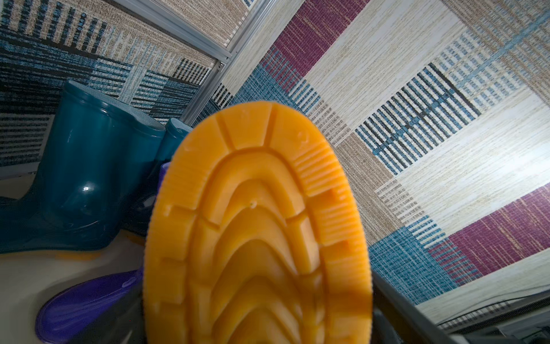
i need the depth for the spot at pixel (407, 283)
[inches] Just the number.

22.4

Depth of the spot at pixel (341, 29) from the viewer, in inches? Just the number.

19.8

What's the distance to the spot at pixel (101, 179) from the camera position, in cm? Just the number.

31.5

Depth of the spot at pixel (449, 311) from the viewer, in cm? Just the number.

54.6

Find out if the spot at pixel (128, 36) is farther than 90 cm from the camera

no

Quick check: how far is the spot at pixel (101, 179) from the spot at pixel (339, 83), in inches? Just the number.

22.3

